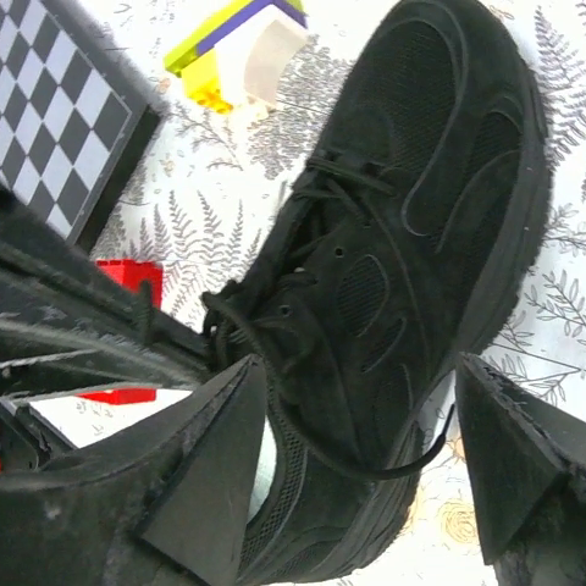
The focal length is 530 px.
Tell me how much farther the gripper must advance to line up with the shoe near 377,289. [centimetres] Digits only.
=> 5.1
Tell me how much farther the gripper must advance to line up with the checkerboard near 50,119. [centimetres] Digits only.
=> 32.1
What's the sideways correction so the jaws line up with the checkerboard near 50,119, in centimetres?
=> left 26.5
